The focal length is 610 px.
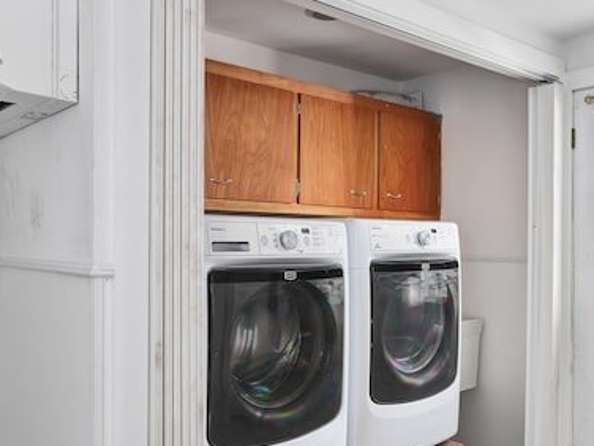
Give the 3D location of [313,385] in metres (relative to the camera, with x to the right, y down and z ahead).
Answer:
(0.06, 0.59, 2.16)

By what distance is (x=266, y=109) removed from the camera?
2716mm

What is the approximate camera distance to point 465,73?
355 cm

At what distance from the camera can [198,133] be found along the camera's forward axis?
65.9 inches

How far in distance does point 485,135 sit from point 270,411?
2.15m

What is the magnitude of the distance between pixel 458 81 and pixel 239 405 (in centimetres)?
245

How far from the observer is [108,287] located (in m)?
1.48

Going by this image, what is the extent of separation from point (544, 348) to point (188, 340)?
204 centimetres

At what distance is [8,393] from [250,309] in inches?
32.7

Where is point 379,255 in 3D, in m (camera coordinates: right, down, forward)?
(0.33, 0.13, 2.43)

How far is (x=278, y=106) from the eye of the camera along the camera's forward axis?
9.05ft

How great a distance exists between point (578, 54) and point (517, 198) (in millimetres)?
776

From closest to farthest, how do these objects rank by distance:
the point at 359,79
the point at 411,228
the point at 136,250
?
the point at 136,250 < the point at 411,228 < the point at 359,79

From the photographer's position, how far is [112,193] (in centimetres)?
151

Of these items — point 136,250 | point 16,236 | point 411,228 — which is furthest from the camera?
point 411,228

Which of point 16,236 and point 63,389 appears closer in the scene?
point 63,389

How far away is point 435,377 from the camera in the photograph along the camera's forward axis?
2.64 m

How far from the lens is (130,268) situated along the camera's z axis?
153cm

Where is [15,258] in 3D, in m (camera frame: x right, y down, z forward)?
(-0.88, 0.11, 1.91)

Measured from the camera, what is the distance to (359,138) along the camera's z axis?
10.1ft

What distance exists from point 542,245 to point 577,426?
930mm

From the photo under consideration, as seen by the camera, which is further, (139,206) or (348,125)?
(348,125)
